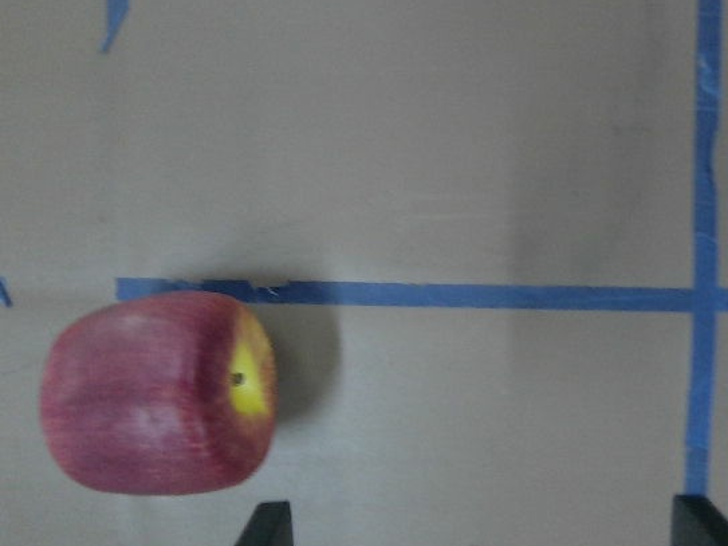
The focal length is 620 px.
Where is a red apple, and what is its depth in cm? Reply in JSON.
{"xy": [158, 400], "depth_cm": 20.8}
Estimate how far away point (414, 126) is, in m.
0.257
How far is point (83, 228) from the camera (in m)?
0.269
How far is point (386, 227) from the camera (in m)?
0.261
